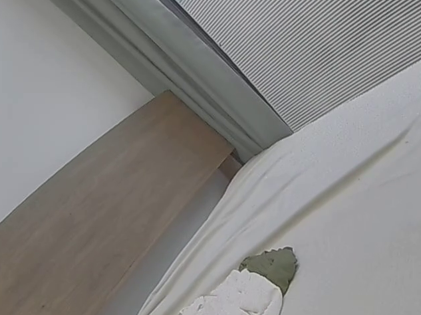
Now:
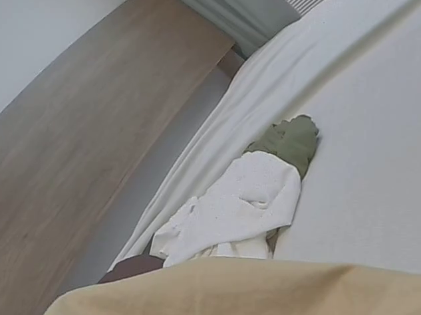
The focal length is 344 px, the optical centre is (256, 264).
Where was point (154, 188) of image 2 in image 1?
[157, 275]
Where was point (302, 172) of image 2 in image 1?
[283, 291]
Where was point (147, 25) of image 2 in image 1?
[161, 129]
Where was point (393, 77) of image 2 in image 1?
[350, 227]
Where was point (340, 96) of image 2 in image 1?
[314, 232]
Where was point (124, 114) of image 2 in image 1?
[136, 208]
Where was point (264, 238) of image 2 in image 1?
out of view
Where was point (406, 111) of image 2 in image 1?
[353, 258]
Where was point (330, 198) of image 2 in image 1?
[301, 314]
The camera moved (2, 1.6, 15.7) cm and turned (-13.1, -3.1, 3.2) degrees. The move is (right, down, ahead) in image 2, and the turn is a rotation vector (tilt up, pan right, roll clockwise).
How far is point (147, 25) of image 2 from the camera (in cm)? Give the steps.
In image 1: (161, 129)
Lens distortion: too large to triangulate
Depth ≈ 97.8 cm
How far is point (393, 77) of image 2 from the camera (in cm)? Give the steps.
In image 1: (350, 227)
Lens distortion: too large to triangulate
Depth ≈ 31.5 cm
